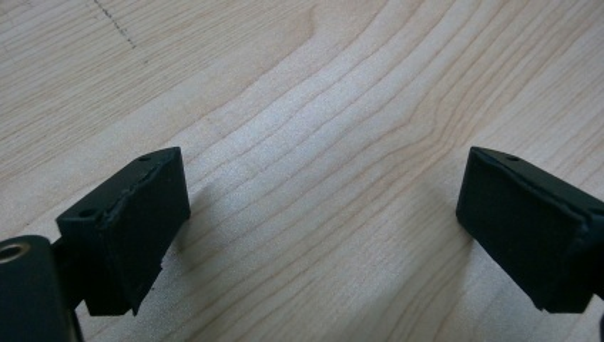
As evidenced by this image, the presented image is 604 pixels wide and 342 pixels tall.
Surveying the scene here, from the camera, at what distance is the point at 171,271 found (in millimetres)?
111

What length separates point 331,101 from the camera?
138mm

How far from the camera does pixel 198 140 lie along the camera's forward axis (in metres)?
0.13

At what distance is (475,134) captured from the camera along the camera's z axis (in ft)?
0.44

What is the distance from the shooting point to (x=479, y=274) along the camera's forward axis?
0.12m

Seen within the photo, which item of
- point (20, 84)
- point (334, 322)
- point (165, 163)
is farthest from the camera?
point (20, 84)

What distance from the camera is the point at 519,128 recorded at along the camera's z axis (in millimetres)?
131

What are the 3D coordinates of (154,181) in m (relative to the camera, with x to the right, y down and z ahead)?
(-0.037, 0.003, 0.077)

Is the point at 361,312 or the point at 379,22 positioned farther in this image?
the point at 379,22

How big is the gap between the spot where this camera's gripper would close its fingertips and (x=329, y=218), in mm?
19

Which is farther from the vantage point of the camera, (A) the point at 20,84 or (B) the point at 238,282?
(A) the point at 20,84

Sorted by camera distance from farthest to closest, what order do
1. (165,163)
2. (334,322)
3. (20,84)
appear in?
(20,84)
(334,322)
(165,163)

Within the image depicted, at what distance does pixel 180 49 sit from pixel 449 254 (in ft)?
0.48

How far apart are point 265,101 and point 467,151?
0.09 meters

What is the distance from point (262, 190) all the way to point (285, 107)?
0.127 ft

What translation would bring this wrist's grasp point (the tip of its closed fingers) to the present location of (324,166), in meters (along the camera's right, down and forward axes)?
(-0.001, -0.004, 0.017)

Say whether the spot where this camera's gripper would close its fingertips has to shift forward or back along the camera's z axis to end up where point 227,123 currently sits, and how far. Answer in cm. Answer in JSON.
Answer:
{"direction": "forward", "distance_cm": 2.2}

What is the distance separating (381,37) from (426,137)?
0.06 meters

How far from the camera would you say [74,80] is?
0.14 metres

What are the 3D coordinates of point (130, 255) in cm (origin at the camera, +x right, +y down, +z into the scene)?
(-3.7, 1.8, 6.7)

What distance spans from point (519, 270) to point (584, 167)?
81mm

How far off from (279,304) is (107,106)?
0.11 m

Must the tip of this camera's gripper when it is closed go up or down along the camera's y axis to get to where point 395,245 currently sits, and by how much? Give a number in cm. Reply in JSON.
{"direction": "down", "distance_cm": 2.7}

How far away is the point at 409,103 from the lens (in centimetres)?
14.0

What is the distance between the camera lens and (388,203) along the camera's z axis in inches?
4.88

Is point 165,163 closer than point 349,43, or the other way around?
point 165,163

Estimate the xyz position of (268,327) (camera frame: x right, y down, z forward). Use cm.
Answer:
(-1.2, 5.5, 10.8)
